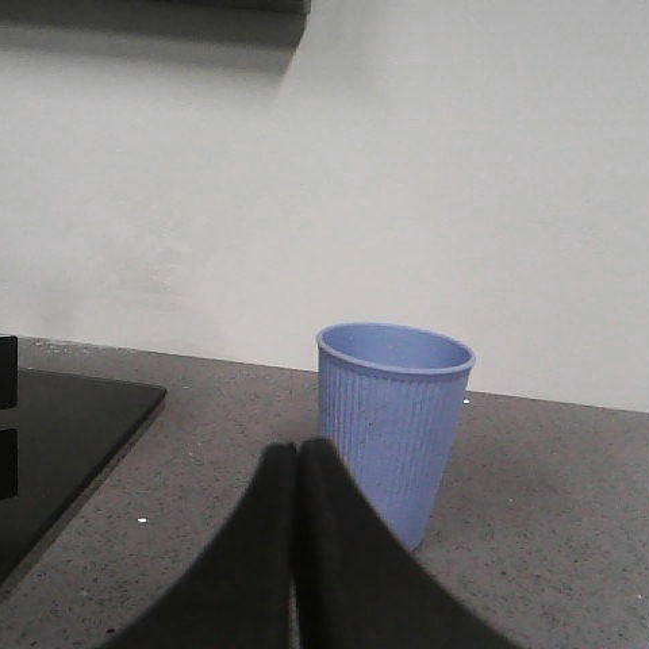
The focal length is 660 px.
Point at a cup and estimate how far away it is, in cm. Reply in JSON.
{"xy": [394, 427], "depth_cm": 31.3}
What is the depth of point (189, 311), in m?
0.61
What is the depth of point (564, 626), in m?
0.30
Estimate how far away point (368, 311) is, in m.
0.60
